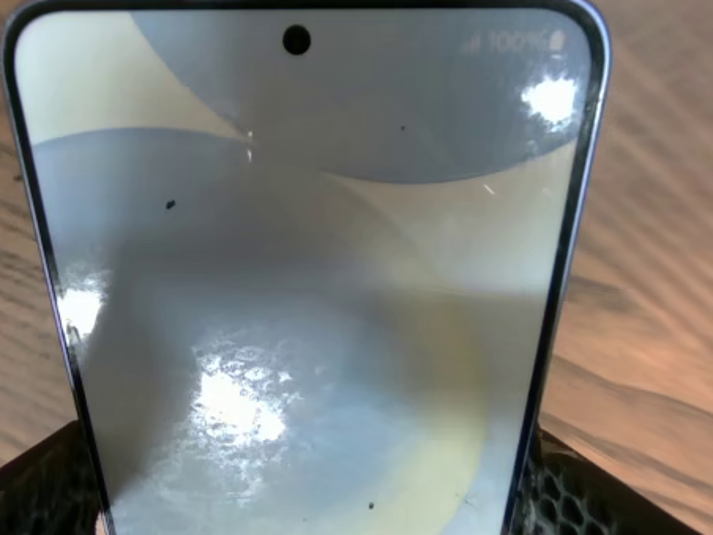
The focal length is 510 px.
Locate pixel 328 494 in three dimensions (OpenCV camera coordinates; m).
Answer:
(-0.005, 0.041, 0.091)

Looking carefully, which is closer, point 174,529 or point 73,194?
point 73,194

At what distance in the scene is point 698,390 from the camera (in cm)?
13.5

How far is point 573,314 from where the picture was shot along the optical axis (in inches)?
4.93

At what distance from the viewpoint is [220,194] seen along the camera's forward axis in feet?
0.234

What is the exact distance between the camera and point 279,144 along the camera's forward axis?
0.227ft

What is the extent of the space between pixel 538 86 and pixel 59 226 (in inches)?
2.71

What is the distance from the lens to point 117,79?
0.218ft

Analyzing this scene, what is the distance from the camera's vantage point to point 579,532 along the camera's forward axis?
0.074m

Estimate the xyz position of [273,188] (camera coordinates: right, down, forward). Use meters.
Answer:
(-0.012, -0.011, 0.071)

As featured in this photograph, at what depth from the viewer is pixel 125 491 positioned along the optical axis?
0.089 metres

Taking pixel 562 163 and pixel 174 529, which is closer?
pixel 562 163

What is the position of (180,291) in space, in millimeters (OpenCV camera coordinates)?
(-27, 4, 76)

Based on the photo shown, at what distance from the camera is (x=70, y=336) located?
0.078 m

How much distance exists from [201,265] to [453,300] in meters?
0.038

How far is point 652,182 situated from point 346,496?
0.299 ft

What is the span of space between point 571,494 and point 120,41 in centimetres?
8.9

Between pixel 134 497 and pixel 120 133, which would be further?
pixel 134 497

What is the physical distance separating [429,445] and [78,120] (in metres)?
0.074

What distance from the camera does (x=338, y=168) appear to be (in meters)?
0.070

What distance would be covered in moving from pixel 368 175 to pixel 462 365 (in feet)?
0.110
